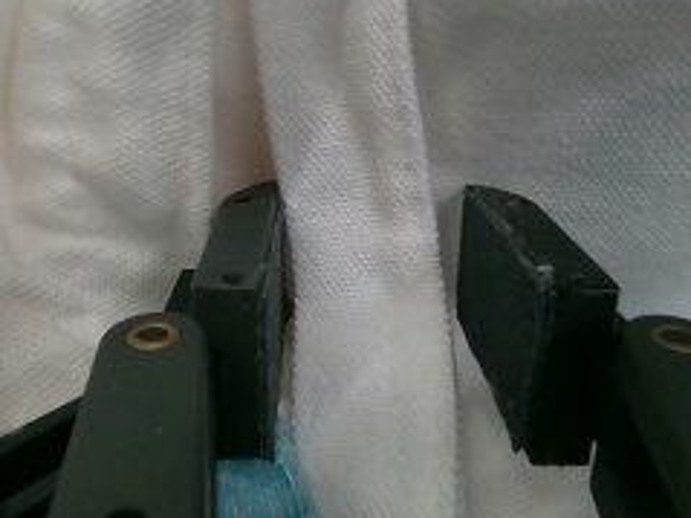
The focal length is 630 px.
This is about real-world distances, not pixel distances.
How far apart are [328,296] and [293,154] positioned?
0.02 metres

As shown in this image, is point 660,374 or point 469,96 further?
point 469,96

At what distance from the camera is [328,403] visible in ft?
0.31

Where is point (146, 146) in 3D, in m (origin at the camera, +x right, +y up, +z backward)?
(-0.033, 0.018, -0.100)

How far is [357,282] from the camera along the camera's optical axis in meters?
0.10

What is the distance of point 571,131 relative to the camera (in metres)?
0.10

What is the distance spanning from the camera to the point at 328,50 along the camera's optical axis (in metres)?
0.10

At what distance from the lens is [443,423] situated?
91 mm

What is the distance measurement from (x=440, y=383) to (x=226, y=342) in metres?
0.03

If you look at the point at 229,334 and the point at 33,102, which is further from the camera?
the point at 33,102

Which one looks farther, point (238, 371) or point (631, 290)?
point (631, 290)

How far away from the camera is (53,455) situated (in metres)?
0.07

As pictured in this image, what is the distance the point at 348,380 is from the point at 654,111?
6.0cm

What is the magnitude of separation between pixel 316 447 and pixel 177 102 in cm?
5.8

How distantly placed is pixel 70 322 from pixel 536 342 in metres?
0.08

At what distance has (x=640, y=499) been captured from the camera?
0.07m

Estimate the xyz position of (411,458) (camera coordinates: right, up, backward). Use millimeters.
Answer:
(9, -28, -90)

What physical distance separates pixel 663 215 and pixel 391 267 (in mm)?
45

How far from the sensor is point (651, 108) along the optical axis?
0.09 m

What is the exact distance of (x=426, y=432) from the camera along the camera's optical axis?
0.296ft

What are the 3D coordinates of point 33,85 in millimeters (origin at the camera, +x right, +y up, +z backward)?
(-57, 32, -110)
